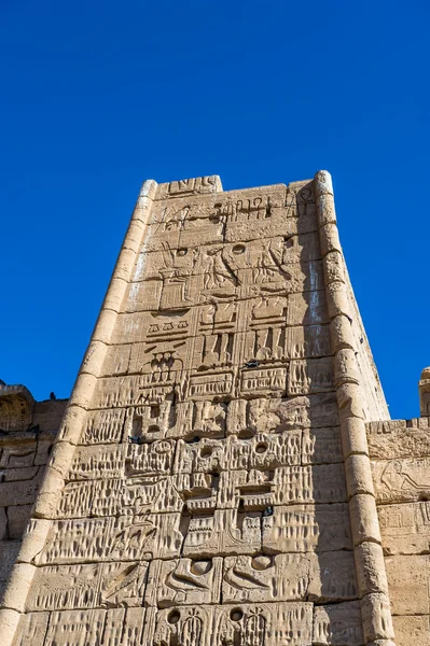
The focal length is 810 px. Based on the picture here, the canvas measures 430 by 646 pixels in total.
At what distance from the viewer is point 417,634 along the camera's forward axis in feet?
23.1

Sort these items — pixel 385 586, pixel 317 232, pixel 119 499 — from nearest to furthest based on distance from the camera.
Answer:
pixel 385 586 → pixel 119 499 → pixel 317 232

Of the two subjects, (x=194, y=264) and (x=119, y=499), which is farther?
(x=194, y=264)

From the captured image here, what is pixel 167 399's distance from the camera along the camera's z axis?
9.26m

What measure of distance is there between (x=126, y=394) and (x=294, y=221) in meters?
3.35

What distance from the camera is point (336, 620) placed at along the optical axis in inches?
275

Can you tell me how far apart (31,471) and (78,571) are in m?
2.39

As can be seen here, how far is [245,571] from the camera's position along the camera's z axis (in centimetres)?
754

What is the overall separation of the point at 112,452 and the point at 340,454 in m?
2.49

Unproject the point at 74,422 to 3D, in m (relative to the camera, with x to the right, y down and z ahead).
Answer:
(-1.58, 1.13, 9.18)

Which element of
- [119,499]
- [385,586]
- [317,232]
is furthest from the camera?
[317,232]

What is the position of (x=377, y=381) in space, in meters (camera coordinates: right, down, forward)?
(2.44, 0.88, 12.20)

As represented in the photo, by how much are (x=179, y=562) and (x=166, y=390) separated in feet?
7.25

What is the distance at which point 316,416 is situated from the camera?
853 cm

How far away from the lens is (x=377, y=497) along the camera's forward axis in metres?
8.09

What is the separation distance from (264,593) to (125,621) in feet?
4.33

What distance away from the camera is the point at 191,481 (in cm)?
837

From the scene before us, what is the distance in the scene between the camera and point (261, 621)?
7.17 metres

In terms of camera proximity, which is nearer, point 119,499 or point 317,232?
point 119,499

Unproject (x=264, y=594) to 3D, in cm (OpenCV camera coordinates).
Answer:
(45, 246, 734)

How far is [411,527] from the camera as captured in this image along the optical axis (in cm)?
780

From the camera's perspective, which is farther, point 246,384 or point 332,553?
point 246,384

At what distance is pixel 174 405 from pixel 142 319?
4.97 feet
